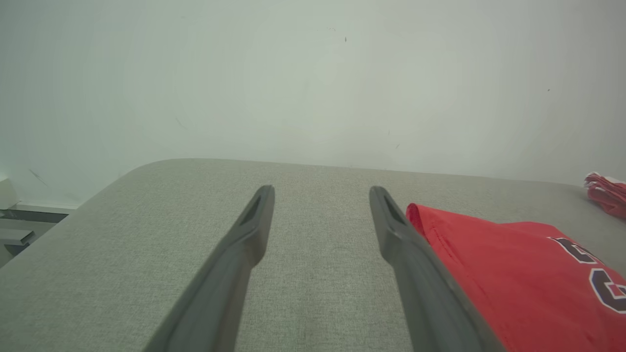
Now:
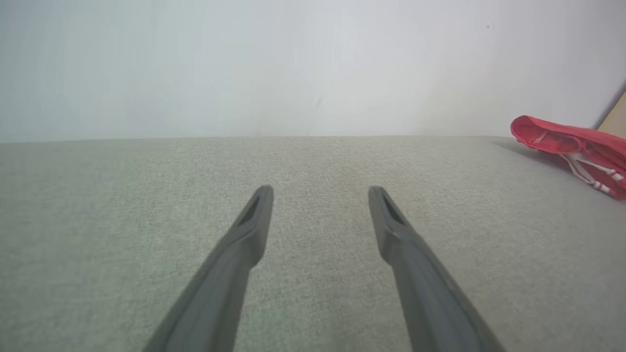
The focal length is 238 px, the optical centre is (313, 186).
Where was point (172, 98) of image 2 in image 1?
[299, 140]
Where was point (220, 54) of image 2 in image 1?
[333, 115]
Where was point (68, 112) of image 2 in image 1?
[241, 146]
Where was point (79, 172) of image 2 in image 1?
[278, 180]
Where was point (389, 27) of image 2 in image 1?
[456, 95]
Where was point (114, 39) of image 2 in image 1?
[275, 106]
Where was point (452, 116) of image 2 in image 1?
[518, 163]
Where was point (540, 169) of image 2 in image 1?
[575, 211]
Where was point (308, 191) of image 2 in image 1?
hidden
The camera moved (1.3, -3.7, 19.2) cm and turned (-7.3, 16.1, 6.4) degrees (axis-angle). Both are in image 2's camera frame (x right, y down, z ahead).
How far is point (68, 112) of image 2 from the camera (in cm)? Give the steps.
Same point in image 1: (241, 146)
Lens distortion: too large to triangulate
Depth by eye ≈ 36.8 cm
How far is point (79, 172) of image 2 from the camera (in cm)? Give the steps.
Same point in image 1: (278, 180)
Lens distortion: too large to triangulate
Depth by eye ≈ 18.4 cm
